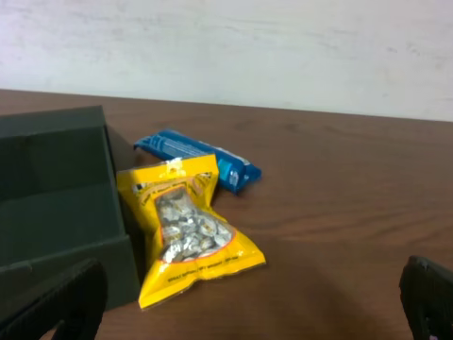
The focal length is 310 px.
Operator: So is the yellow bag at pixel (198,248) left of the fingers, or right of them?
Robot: left
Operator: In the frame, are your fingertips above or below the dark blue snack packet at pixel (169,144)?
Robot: below
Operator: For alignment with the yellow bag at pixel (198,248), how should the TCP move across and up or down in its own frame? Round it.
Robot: left 5 centimeters and down 10 centimeters
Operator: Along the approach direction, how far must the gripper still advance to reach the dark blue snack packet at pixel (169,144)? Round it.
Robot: 31 centimeters
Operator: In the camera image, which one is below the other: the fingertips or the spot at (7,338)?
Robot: the spot at (7,338)
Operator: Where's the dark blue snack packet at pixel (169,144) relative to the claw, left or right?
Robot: left
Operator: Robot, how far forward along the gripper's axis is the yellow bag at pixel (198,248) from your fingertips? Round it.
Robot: 14 centimeters
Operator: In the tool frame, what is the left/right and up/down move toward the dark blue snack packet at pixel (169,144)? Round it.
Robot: left 11 centimeters and down 7 centimeters
